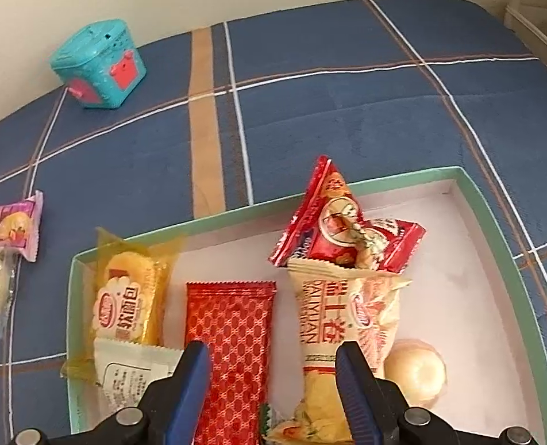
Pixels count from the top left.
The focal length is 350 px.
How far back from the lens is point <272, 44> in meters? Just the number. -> 0.371
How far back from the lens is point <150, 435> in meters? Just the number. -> 0.067
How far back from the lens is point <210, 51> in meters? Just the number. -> 0.385
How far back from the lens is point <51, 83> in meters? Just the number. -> 0.420
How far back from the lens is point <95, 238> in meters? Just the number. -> 0.272
